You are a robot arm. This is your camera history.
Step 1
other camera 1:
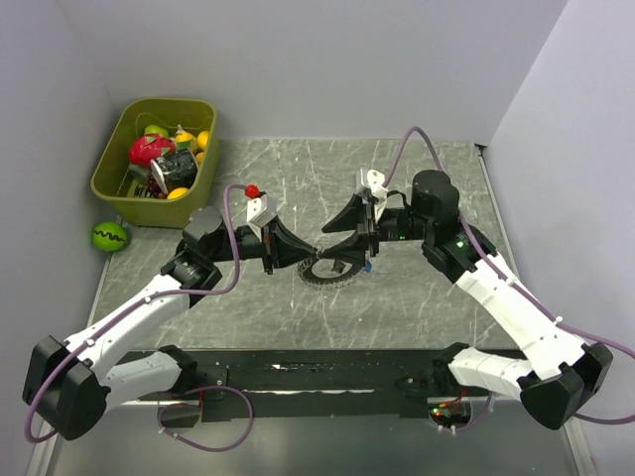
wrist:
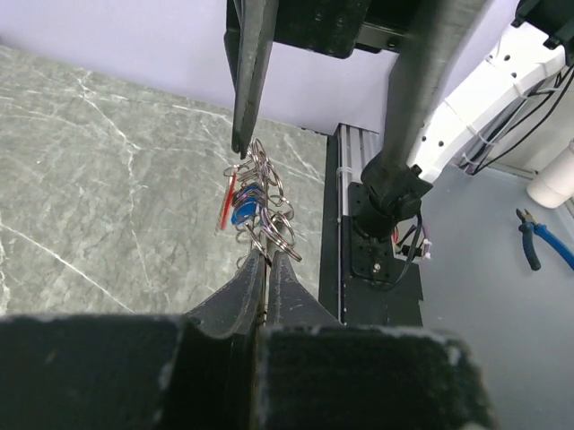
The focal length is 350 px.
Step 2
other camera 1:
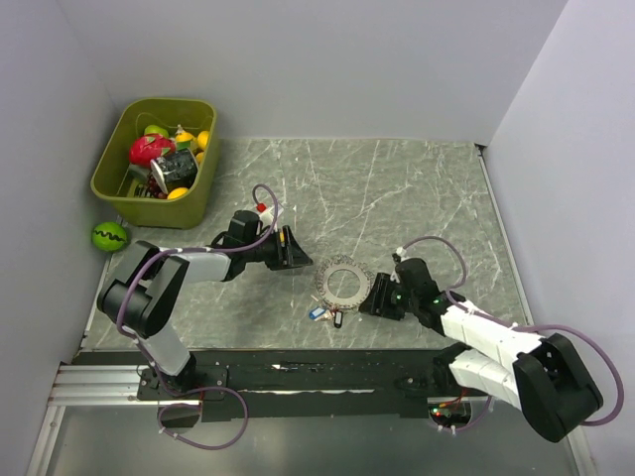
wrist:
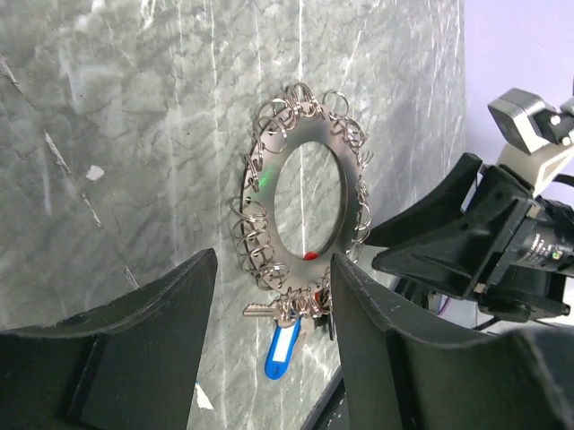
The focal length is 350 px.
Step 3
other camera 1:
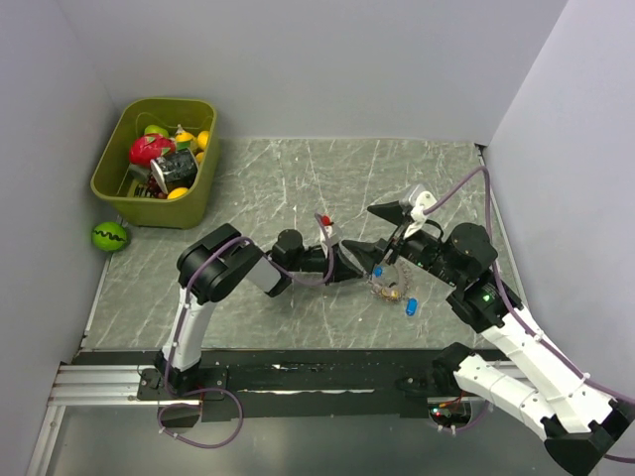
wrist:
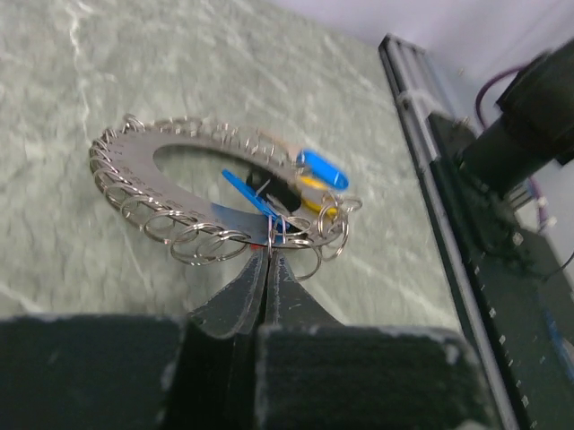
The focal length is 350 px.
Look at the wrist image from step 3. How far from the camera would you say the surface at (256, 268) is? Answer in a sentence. I'd estimate 12.0 cm.
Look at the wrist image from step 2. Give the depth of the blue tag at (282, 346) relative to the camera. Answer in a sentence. The blue tag at (282, 346) sits about 25.0 cm away.
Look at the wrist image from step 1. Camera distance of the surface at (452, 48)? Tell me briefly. Approximately 11.3 cm.
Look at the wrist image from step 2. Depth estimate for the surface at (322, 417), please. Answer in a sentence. I'd say 32.1 cm.
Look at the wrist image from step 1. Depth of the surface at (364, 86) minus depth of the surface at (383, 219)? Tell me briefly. By about 18.2 cm.
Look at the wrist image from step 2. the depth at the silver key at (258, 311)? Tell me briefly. Somewhere near 23.0 cm.
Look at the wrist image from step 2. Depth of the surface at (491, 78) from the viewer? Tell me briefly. 59.0 cm or so.
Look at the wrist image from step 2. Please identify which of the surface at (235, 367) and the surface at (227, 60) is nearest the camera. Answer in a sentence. The surface at (227, 60) is nearer the lens.
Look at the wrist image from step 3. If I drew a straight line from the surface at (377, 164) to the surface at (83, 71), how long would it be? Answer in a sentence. They're about 25.1 cm apart.
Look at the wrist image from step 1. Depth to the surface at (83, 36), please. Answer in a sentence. I'd estimate 68.0 cm.
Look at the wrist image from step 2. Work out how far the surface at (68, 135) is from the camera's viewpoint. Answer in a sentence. The surface at (68, 135) sits about 13.2 cm away.
